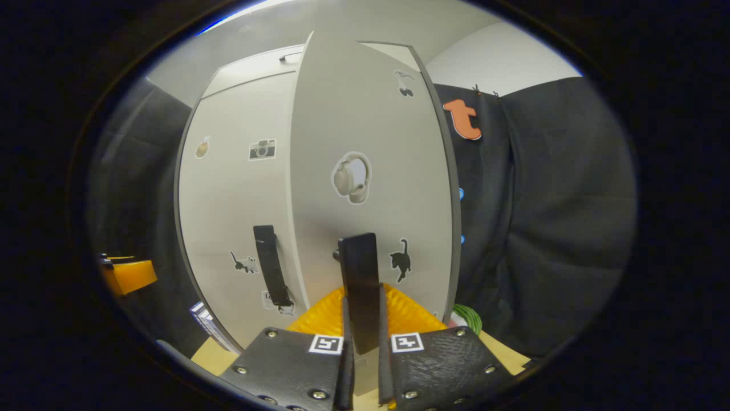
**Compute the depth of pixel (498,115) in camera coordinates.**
750 millimeters

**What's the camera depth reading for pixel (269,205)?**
225 millimeters

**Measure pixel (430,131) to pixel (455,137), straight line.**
656 millimeters

